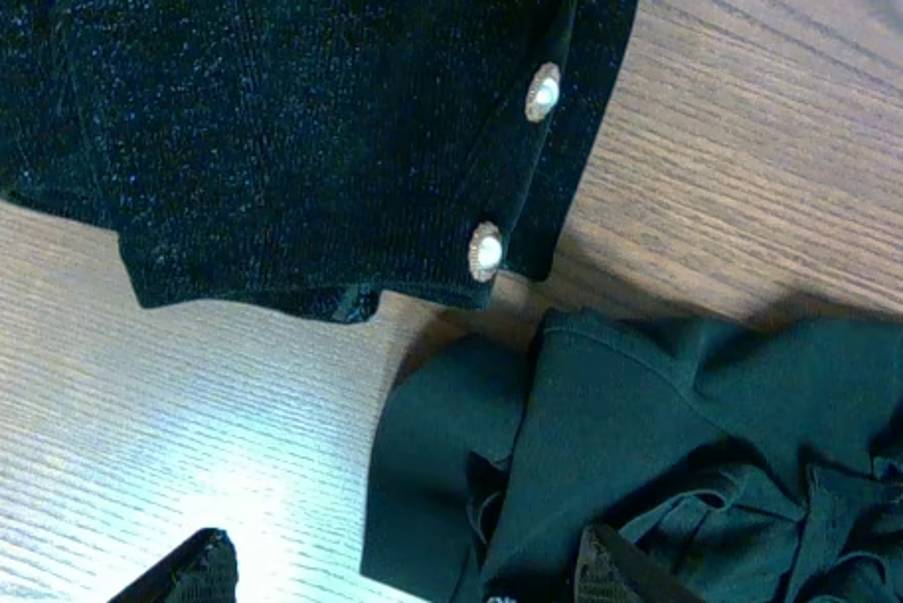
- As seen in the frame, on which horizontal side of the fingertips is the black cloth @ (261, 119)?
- left
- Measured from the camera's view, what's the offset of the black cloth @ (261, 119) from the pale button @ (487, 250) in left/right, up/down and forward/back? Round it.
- left: 0.09 m, up: 0.06 m, forward: 0.02 m
